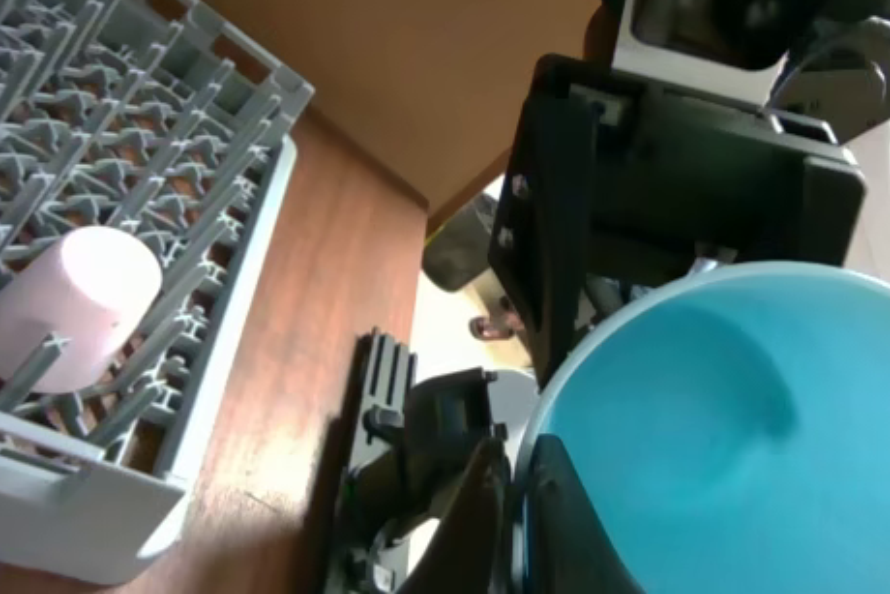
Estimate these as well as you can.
Input: Camera distance of the pink cup?
A. 10.2 cm
B. 34.0 cm
C. 18.6 cm
Output: B
Input: Estimate the pink cup's real width, not how big it looks in the image.
A. 1.8 cm
B. 7.2 cm
C. 3.6 cm
D. 0.9 cm
Output: B
